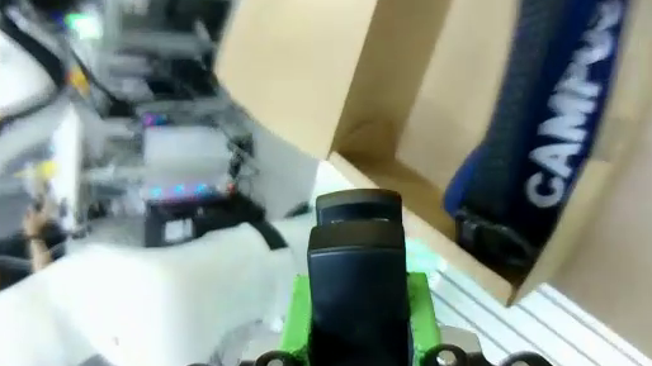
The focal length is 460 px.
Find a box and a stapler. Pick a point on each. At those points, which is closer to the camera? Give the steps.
Box: pixel (435, 43), depth ≈ 36.9 cm
Stapler: pixel (358, 296), depth ≈ 12.4 cm
Comparison: 12.4 < 36.9
Answer: stapler
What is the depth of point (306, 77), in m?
0.367
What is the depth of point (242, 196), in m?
2.248
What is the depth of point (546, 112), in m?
0.252
